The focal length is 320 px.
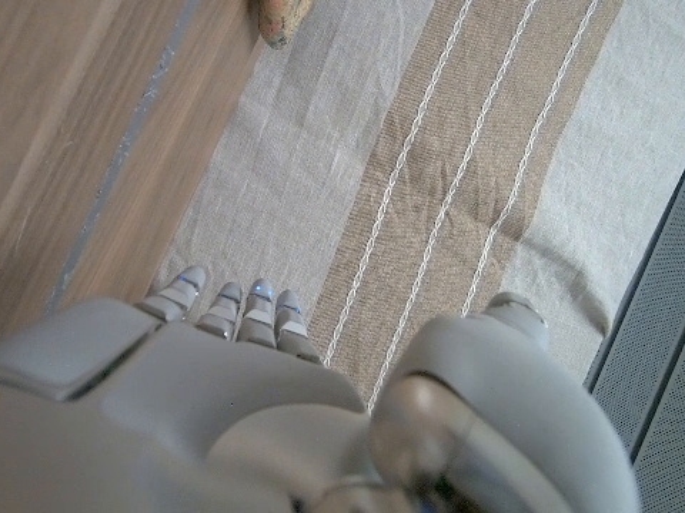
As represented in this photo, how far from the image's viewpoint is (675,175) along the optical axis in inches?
28.01

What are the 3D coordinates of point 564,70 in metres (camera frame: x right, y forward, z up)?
(0.406, 0.650, 0.319)

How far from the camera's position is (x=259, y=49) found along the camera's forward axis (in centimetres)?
49.8

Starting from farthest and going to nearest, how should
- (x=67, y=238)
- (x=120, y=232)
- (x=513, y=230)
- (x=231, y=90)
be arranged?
(x=513, y=230) > (x=231, y=90) > (x=120, y=232) > (x=67, y=238)

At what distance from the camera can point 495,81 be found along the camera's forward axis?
2.011ft

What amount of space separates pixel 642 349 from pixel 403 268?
4.297 ft

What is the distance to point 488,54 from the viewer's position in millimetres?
610

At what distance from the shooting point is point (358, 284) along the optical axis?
559mm

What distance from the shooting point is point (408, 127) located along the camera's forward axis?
57.4 centimetres

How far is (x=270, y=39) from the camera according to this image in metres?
0.421

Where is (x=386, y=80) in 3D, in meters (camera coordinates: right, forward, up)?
(0.070, 0.563, 0.278)

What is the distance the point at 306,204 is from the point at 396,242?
17.2 centimetres

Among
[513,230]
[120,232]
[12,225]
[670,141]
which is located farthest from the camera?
[670,141]

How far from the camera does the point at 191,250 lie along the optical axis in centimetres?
48.4

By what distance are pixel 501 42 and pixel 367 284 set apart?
470 mm

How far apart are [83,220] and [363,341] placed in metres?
0.441

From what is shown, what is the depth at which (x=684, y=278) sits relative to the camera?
4.476 feet

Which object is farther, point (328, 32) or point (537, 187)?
point (537, 187)

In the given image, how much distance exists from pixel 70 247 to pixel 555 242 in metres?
0.731

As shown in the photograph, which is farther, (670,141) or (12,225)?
(670,141)

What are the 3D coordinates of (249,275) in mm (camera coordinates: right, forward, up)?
(-156, 507, -29)

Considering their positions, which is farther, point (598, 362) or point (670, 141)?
point (598, 362)

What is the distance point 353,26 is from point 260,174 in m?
0.279
